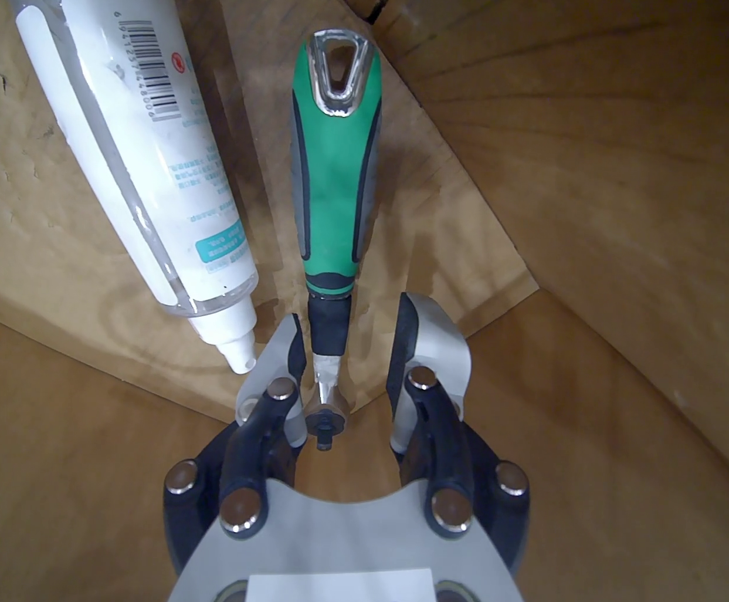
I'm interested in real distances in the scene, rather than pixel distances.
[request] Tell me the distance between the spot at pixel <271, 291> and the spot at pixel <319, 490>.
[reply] around 13.8 cm
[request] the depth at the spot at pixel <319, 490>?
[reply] around 18.8 cm
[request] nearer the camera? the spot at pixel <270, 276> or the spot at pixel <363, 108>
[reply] the spot at pixel <363, 108>
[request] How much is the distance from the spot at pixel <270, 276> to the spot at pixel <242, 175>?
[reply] around 4.9 cm
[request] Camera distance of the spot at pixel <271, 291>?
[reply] around 14.7 cm
